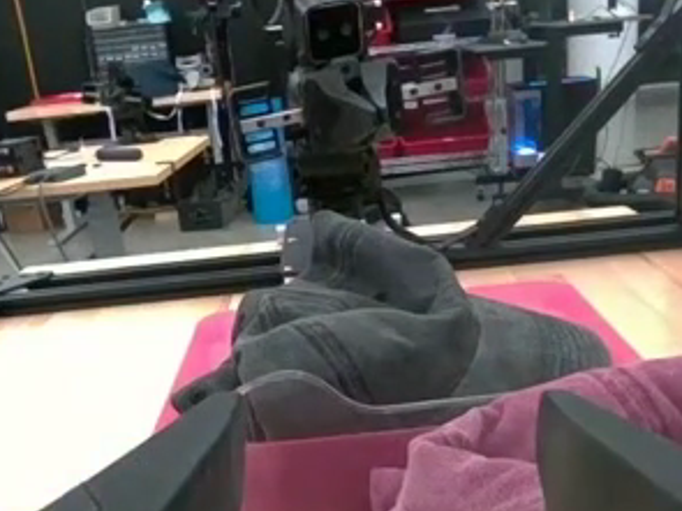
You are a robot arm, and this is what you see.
> Which is farther away in this picture, point <343, 264> or point <470, 165>?
point <470, 165>
> How far does the camera sit from point <137, 47>? I need it in centimetres. Number only.
382.8
> For this image, determine the depth of point <646, 230>. I need it in centimetres. Number only.
79.2
> Checking: how far is point <472, 382> from my camera right now? I need it in centimetres. Number only.
36.7
> Who is nearer to the camera, point <611, 405> or point <306, 299>?
point <611, 405>
> If you measured straight from point <137, 47> to point <611, 405> with a ruler, what would you get? I need it in centimetres. Number only.
388.6
> What's the spatial distance between point <472, 382> and point <343, 264>? I need it in centimetres. Number only.
12.1
